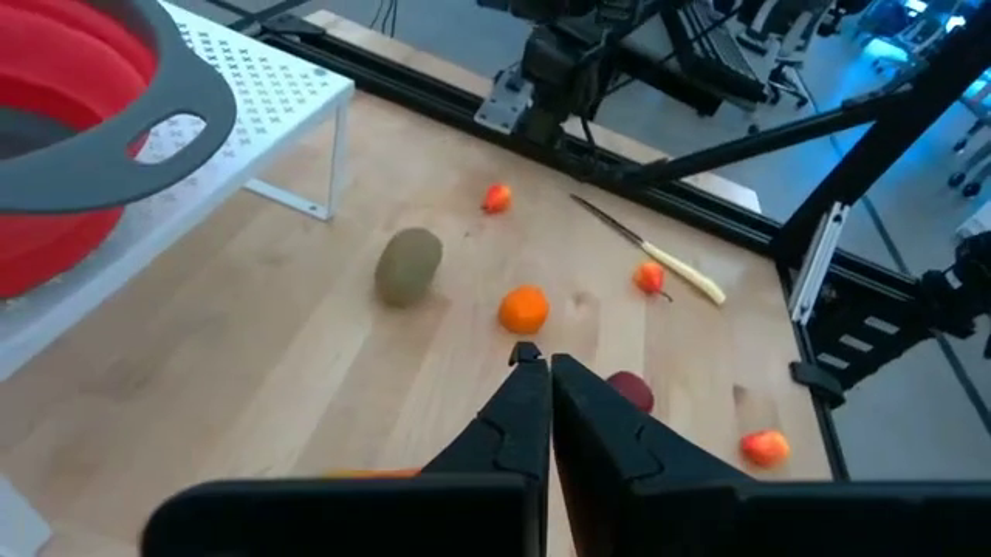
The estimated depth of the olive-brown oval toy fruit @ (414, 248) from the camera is forty-two centimetres.
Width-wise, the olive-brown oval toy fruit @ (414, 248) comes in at four centimetres.
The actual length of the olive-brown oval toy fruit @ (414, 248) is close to seven centimetres.
